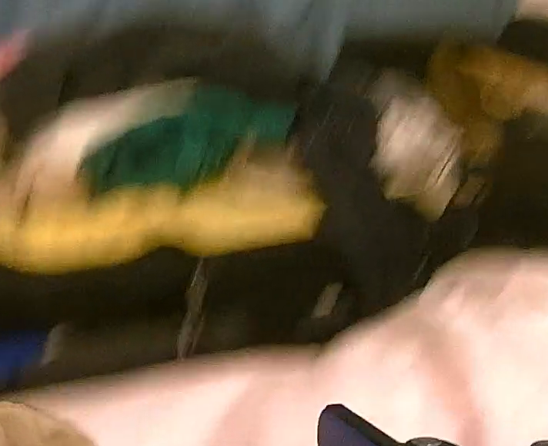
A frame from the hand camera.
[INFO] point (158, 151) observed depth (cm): 70
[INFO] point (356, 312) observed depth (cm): 77
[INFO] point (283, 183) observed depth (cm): 77
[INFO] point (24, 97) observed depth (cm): 67
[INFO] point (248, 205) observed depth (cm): 74
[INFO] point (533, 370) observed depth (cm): 22
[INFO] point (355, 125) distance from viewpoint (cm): 79
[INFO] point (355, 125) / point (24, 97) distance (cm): 44
